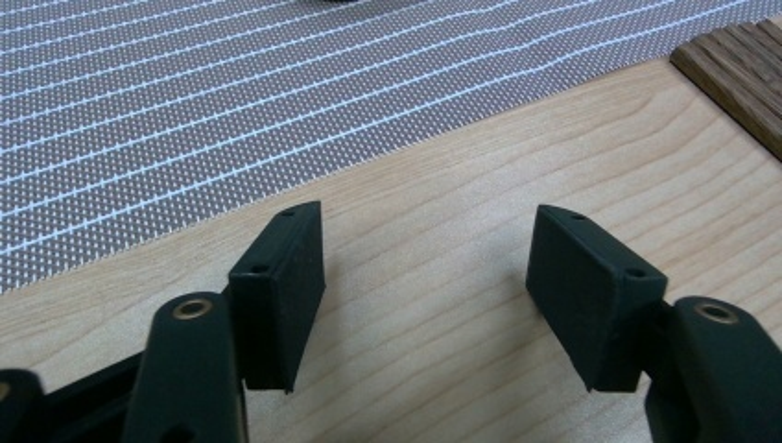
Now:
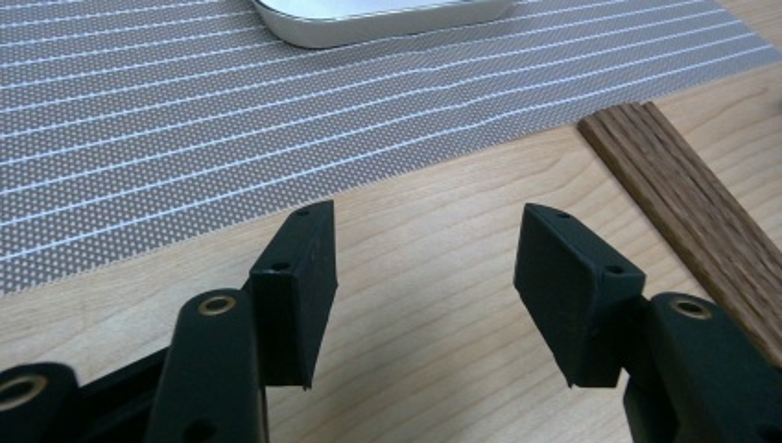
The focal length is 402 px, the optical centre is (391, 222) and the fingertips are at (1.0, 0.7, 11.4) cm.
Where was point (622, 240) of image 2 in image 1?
[747, 191]
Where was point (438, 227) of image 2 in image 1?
[507, 187]
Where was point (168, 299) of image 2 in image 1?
[194, 285]
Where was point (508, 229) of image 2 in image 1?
[594, 185]
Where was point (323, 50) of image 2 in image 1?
[357, 2]
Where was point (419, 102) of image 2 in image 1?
[471, 47]
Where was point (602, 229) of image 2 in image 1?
[717, 180]
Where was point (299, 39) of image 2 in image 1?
out of view
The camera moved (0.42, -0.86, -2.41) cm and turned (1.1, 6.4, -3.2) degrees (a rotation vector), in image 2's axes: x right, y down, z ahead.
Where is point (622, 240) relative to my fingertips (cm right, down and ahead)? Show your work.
In image 1: (747, 191)
Lens distortion: small
Without the rotation = (747, 191) rotated by (-1.1, -6.4, 3.2) degrees = (674, 218)
Disparity in x = 674 - 622 = 52 px
Pixels from centre = 674 - 391 = 283 px
Depth = (focal length * move right - pixels from centre * move ahead) / disparity = (402 * 0.42 - 283 * (-2.41)) / 52 = (168.84 - (-682.03)) / 52 = 850.87 / 52 = 16.4 cm
Right of the camera = (x - centre x) * depth / focal length = (622 - 391) * 16.4 / 402 = 9.4 cm
Down from the camera = (y - centre y) * depth / focal length = (240 - 222) * 16.4 / 402 = 0.7 cm
From the fingertips = (right, down, depth) - fingertips = (9.4, 0.7, 16.4) - (1.0, 0.7, 11.4) = (8.4, 0.0, 5.0) cm
Between the fingers? no
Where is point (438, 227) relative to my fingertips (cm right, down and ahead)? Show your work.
In image 1: (507, 187)
Lens distortion: small
Without the rotation = (507, 187) rotated by (-1.1, -6.4, 3.2) degrees = (461, 201)
Disparity in y = 201 - 227 = -26 px
Pixels from centre = 201 - 222 = -21 px
Depth = (focal length * move down - pixels from centre * move ahead) / disparity = (402 * (-0.86) - (-21) * (-2.41)) / (-26) = (-345.72 - 50.61) / (-26) = -396.33 / (-26) = 15.2 cm
Right of the camera = (x - centre x) * depth / focal length = (438 - 391) * 15.2 / 402 = 1.8 cm
Down from the camera = (y - centre y) * depth / focal length = (227 - 222) * 15.2 / 402 = 0.2 cm
From the fingertips = (right, down, depth) - fingertips = (1.8, 0.2, 15.2) - (1.0, 0.7, 11.4) = (0.8, -0.5, 3.8) cm
Between the fingers? no
